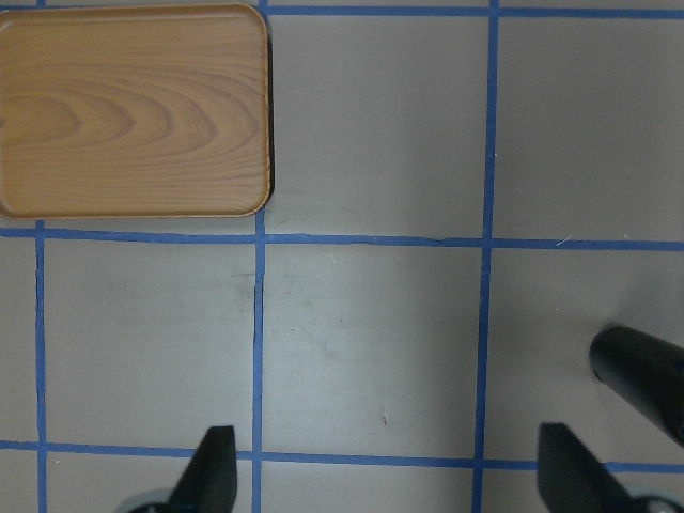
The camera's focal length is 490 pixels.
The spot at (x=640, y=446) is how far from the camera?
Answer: 0.530 m
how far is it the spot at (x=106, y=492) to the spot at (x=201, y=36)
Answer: 0.511 m
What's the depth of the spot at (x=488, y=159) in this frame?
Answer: 0.521 m
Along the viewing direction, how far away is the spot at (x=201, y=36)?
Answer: 0.522 m
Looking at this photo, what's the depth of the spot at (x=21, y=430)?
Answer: 0.552 m
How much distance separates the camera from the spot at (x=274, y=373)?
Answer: 0.539 m
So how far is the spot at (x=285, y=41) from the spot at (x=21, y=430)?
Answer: 0.519 m
